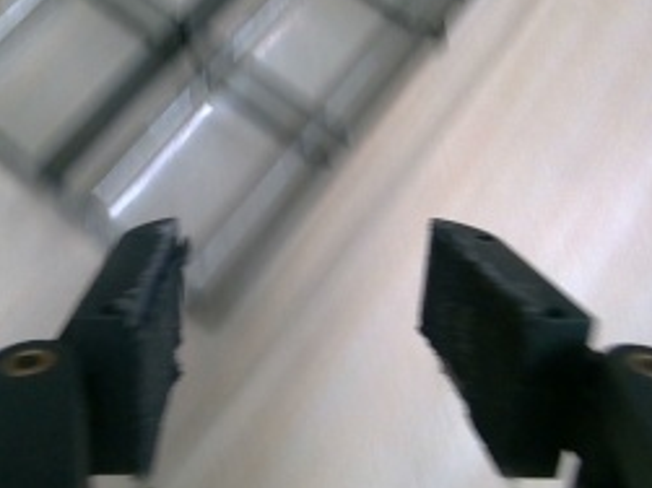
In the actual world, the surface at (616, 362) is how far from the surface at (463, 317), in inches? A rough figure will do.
1 in
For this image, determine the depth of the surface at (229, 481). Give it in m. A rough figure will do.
0.15 m
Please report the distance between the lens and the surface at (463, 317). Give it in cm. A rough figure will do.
9 cm
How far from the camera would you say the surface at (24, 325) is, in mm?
151 mm
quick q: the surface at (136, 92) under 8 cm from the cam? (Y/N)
N
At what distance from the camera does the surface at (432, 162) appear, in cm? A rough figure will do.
18 cm
